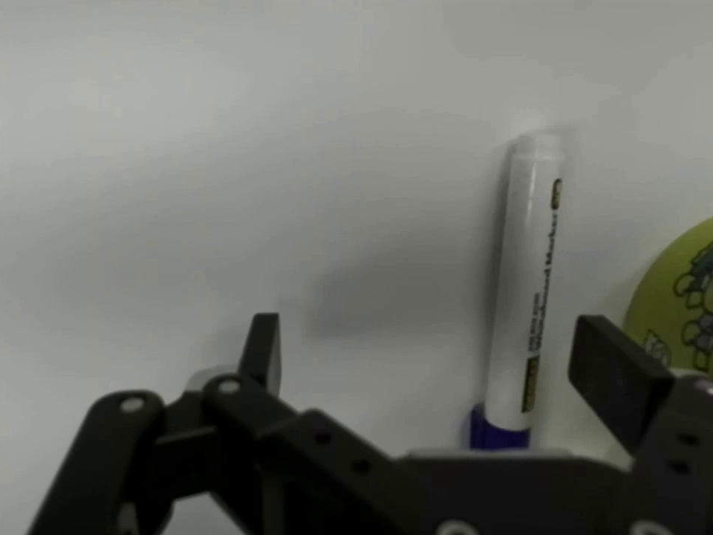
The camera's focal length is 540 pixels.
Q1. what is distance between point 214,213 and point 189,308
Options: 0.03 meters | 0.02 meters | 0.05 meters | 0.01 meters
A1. 0.03 meters

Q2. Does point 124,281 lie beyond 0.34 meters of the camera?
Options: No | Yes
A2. No

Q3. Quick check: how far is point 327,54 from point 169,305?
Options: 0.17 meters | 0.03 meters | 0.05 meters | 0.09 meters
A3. 0.09 meters

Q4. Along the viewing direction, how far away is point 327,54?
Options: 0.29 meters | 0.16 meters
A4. 0.16 meters

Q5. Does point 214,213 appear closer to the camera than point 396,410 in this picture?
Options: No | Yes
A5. Yes

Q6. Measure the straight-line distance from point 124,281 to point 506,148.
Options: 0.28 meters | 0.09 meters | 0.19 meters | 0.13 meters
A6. 0.13 meters

